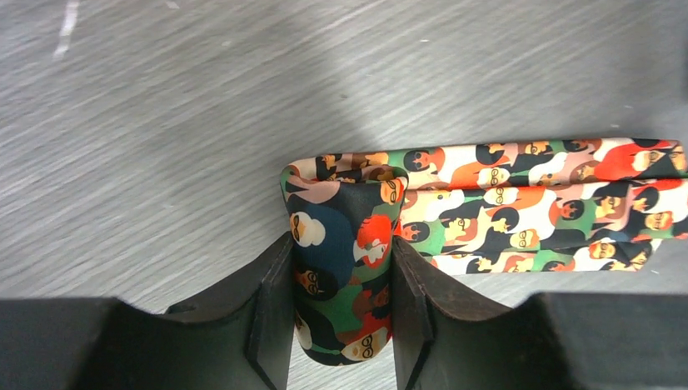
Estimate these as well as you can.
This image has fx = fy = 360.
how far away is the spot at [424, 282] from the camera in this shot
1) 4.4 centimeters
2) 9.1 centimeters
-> 2
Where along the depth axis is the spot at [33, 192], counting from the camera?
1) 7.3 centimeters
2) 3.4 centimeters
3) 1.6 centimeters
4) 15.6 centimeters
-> 4
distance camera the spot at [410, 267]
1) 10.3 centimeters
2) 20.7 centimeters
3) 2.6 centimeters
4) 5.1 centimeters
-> 1
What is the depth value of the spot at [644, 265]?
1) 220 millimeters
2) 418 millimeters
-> 1
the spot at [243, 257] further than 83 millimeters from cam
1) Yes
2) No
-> 1
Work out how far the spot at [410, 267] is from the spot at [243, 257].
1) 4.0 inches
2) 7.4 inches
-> 1
